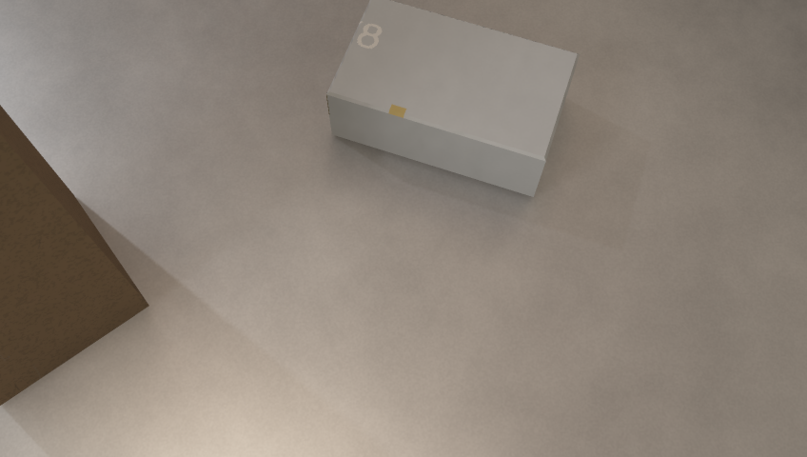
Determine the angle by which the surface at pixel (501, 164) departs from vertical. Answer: 0°.
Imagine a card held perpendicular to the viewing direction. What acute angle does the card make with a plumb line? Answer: 66°.
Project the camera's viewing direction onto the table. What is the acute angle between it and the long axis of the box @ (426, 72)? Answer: 72°.
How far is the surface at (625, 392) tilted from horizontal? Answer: 0°.
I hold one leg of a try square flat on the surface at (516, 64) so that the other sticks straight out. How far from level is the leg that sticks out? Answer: 90°.
